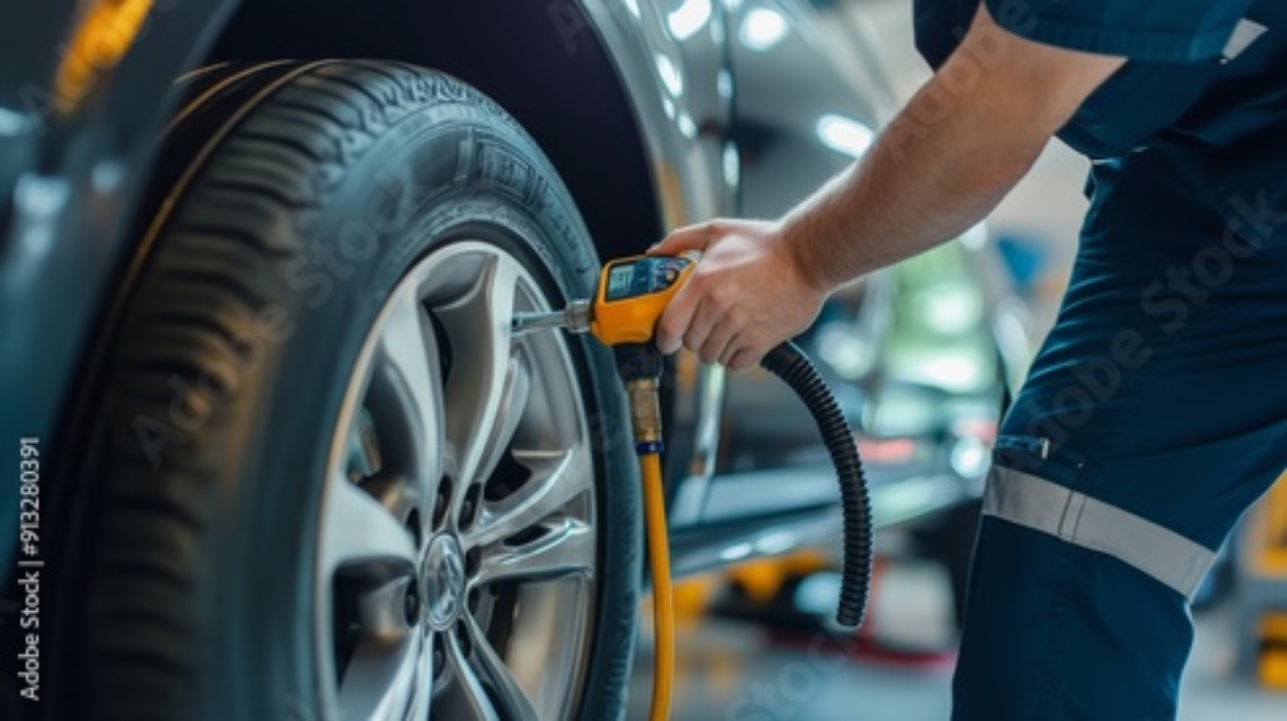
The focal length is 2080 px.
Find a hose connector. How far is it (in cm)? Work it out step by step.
Location: (642, 392)
Edges: (634, 343), (652, 451)
Span in pixels = sqrt((652 - 634)**2 + (451 - 343)**2) = 109 px
Actual span ~ 7.4 cm
Depth = focal length * actual span / span in pixels = 2080 * 7.4 / 109 = 141.2 cm
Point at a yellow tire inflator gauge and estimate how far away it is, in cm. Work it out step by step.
Location: (621, 302)
Edges: (516, 330), (696, 266)
Span in pixels = sqrt((696 - 516)**2 + (330 - 266)**2) = 191 px
Actual span ~ 12.5 cm
Depth = focal length * actual span / span in pixels = 2080 * 12.5 / 191 = 136.1 cm
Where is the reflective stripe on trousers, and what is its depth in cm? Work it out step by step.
Location: (1097, 529)
Edges: (989, 482), (1205, 572)
Span in pixels = sqrt((1205 - 989)**2 + (572 - 482)**2) = 234 px
Actual span ~ 16.0 cm
Depth = focal length * actual span / span in pixels = 2080 * 16.0 / 234 = 142.2 cm
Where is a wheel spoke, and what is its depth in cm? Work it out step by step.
Location: (485, 372)
Edges: (474, 480), (492, 258)
Span in pixels = sqrt((492 - 474)**2 + (480 - 258)**2) = 223 px
Actual span ~ 14.4 cm
Depth = focal length * actual span / span in pixels = 2080 * 14.4 / 223 = 134.3 cm
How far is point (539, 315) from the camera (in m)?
1.364
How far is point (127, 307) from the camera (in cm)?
112.9
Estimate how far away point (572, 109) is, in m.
1.525
